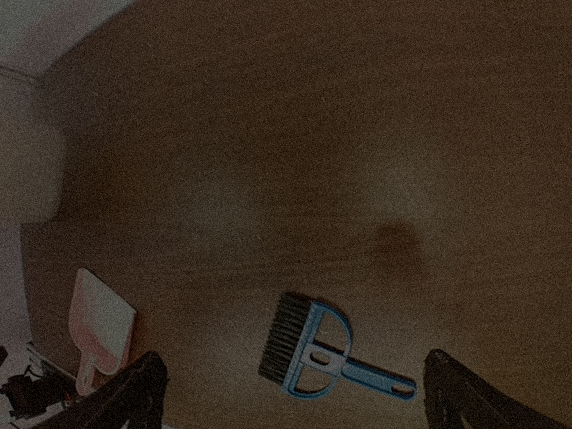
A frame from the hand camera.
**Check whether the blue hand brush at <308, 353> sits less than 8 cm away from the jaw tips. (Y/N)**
N

